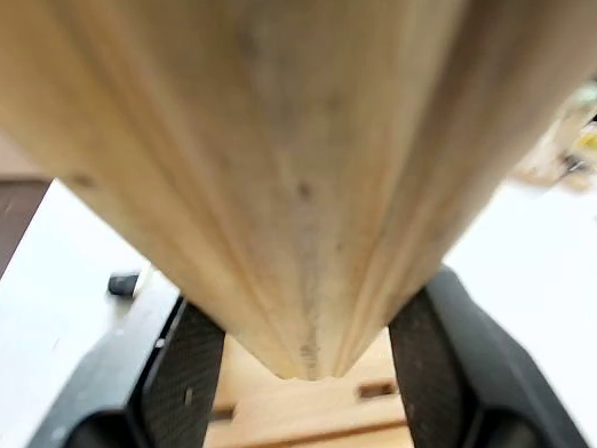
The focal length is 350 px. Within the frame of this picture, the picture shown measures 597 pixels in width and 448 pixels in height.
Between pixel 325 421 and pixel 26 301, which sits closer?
pixel 325 421

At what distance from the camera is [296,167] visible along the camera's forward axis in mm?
41

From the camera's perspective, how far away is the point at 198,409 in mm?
72

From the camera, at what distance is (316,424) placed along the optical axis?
24.6cm

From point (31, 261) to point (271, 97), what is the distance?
458 mm

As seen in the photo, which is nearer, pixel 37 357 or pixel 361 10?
pixel 361 10

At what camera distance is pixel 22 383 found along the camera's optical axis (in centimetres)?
28.7

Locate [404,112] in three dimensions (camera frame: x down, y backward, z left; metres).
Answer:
(-0.012, -0.037, -0.011)

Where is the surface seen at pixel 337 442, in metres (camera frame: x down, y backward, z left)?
(0.153, -0.238, -0.028)

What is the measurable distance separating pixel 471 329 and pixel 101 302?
14.79 inches

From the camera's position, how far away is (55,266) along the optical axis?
388 mm

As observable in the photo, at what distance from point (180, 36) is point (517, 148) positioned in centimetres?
3.9

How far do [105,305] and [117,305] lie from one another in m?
0.011

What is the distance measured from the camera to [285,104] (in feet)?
0.118

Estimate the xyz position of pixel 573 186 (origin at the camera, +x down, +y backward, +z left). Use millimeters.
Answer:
(-70, -628, -519)

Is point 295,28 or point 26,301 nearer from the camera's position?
point 295,28

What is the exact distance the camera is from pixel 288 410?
0.253 metres

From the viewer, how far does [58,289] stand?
0.364 metres

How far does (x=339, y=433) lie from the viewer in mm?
242

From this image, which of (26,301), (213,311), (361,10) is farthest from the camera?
(26,301)

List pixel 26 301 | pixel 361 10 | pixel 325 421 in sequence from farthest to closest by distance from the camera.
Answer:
pixel 26 301, pixel 325 421, pixel 361 10

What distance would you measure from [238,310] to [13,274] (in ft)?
1.371
